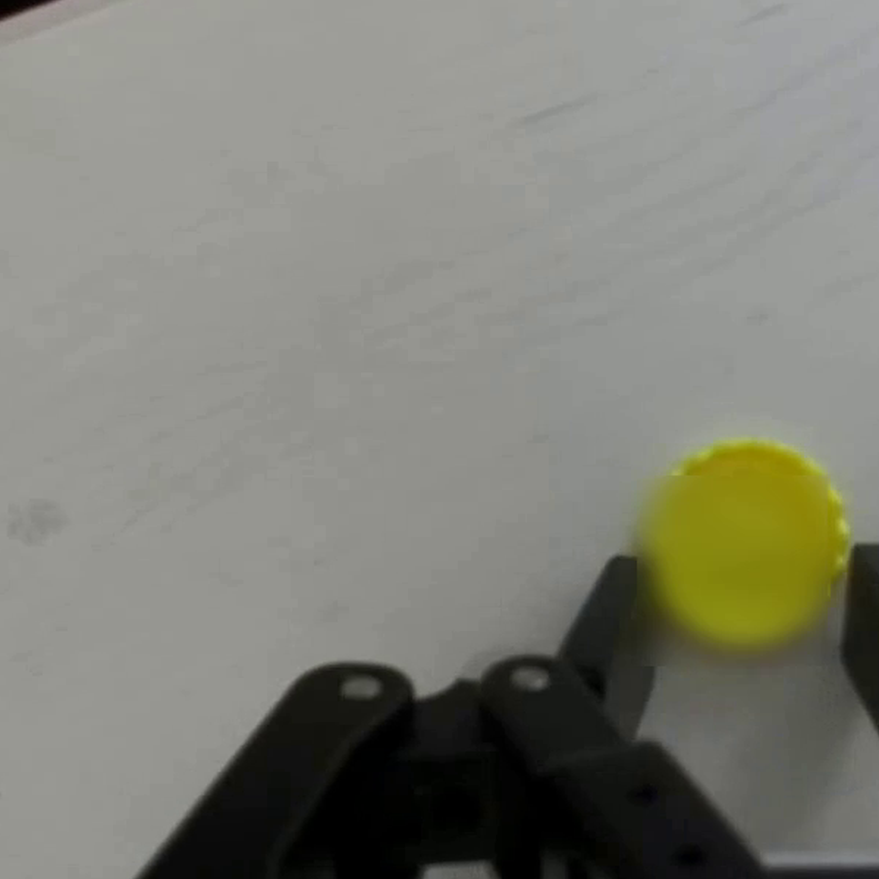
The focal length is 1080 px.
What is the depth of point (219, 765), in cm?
16.2
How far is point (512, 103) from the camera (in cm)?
16.3
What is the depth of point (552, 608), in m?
0.17
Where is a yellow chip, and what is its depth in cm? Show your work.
Pixel: (741, 527)
Edge pixels: (698, 638), (787, 446)
Apparent span = √((787 − 698)² + (638 − 446)²) = 212 px
Actual span ≈ 3.2 cm
Distance = focal length × actual span / apparent span = 1080 × 3.2 / 212 = 16.3 cm
